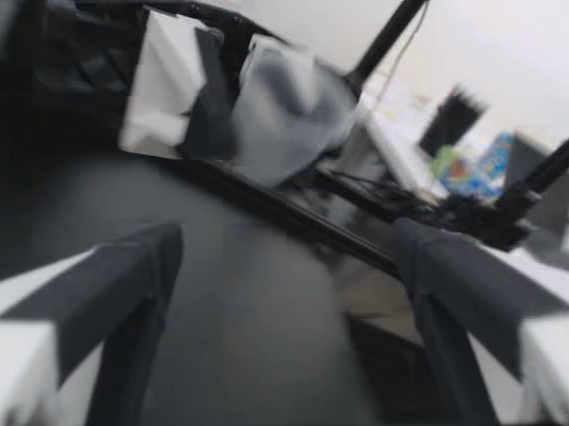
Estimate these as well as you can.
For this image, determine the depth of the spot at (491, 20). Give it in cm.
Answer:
145.0
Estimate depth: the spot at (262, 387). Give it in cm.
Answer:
43.5
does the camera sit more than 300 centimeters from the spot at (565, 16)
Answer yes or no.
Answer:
no
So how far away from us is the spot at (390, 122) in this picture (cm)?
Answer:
139.1
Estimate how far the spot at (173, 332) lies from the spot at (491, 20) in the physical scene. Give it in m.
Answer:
1.275
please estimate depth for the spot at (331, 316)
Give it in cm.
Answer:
56.8
